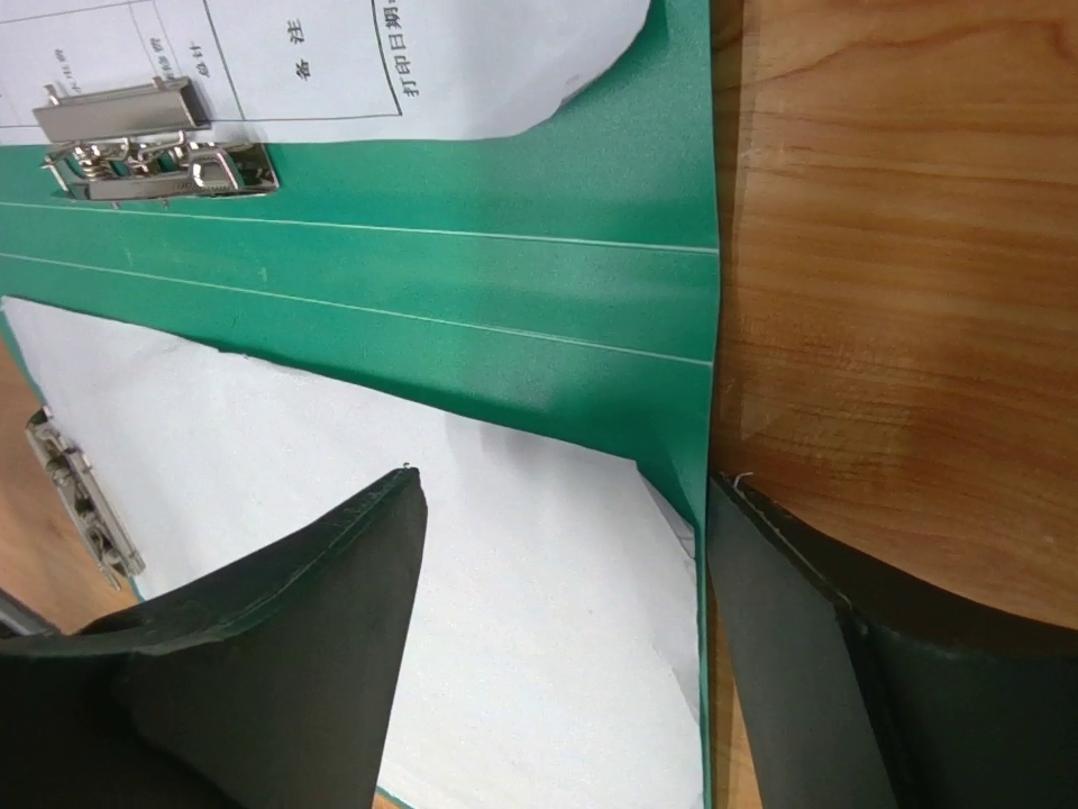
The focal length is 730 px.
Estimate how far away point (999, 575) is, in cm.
12.8
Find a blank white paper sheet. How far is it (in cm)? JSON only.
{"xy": [235, 442], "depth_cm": 24.7}
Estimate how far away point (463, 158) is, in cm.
14.7
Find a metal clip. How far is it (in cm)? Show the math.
Location: (60, 456)
Opposite edges: (37, 412), (127, 577)
Span in the image = √((127 − 37)² + (577 − 412)²) = 188 px
Physical span ≈ 9.2 cm
Distance from the camera = focal length × physical span ÷ span in the image = 730 × 9.2 ÷ 188 = 35.7 cm
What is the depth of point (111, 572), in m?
0.368
